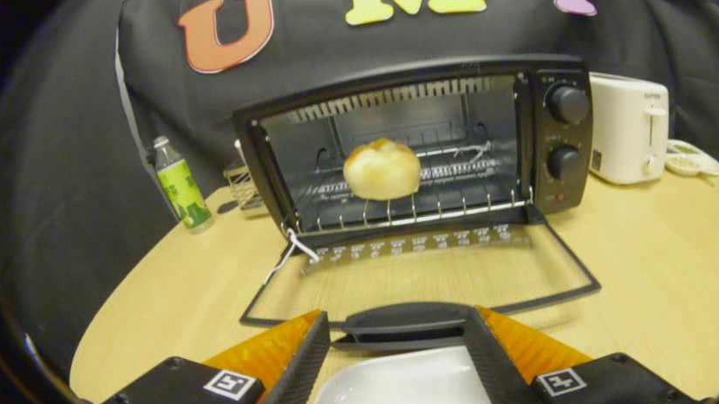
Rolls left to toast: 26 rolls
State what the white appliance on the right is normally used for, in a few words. Toasting slices of bread.
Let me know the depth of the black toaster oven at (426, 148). about 0.431m
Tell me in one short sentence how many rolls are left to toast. There are 26 rolls left to toast.
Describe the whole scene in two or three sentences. A black toaster oven stands open on a light wooden table with a round bread roll on its rack. A bottle with a green label is to the left, a white toaster is to the right, and colourful letters hang on the dark cloth behind. The gripper's orange and black fingers reach in from the bottom, near a white dish.
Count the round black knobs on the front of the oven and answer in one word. Two
